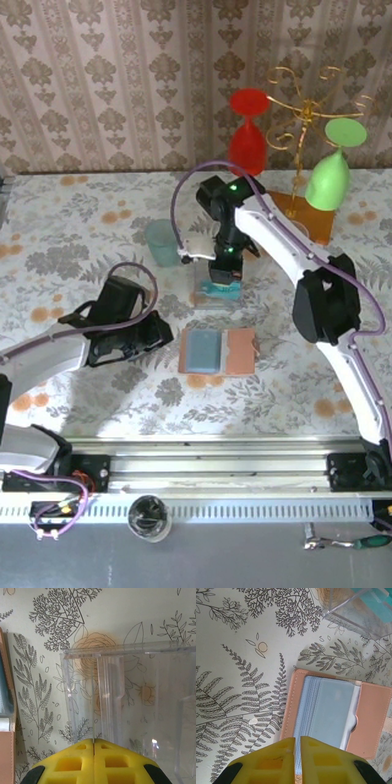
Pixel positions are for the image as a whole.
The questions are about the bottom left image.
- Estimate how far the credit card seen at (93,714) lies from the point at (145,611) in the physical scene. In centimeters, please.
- ~9.6 cm
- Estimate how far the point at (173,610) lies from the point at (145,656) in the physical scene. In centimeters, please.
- ~3.8 cm
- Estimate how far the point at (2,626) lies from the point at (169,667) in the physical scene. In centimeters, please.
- ~14.9 cm
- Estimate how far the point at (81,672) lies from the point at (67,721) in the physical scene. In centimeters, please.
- ~5.2 cm
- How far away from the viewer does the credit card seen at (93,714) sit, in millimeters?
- Around 148 mm.
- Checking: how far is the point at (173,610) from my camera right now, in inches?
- 4.7 in or so.
